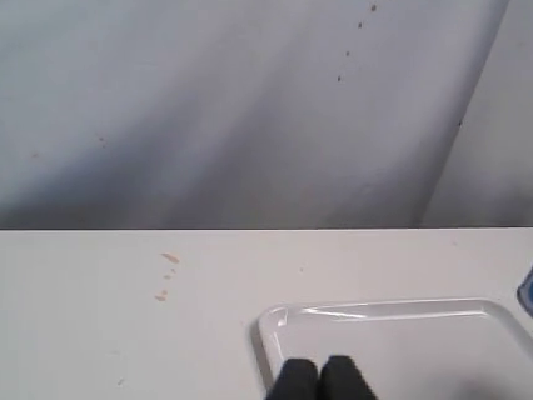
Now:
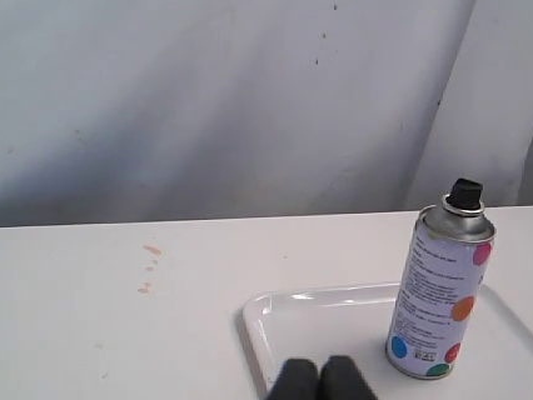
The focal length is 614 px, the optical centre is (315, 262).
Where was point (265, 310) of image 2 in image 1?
[280, 323]
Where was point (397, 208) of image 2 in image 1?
[416, 225]
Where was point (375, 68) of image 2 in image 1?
[397, 86]
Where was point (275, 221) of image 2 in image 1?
[292, 234]
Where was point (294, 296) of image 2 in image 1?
[309, 310]
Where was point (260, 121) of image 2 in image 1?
[281, 135]
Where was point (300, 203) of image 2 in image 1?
[317, 217]
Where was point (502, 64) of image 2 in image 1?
[524, 86]
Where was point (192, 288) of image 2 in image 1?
[207, 297]
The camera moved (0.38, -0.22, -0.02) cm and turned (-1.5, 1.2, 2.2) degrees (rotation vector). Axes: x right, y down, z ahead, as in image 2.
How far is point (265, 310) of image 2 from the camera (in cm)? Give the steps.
Match in image 1: (280, 323)
Lens distortion: small
Without the rotation = (280, 323) rotated by (1.5, -1.2, -2.2) degrees = (269, 308)
Shift in x = 269 - 265 = 4 px, too small to triangulate
Estimated depth ≈ 59.3 cm
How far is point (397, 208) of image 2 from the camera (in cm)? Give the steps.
Match in image 1: (416, 225)
Lens distortion: small
Without the rotation = (416, 225) rotated by (1.5, -1.2, -2.2) degrees = (401, 205)
Shift in x = 401 - 397 = 4 px, too small to triangulate
Estimated depth ≈ 101.1 cm
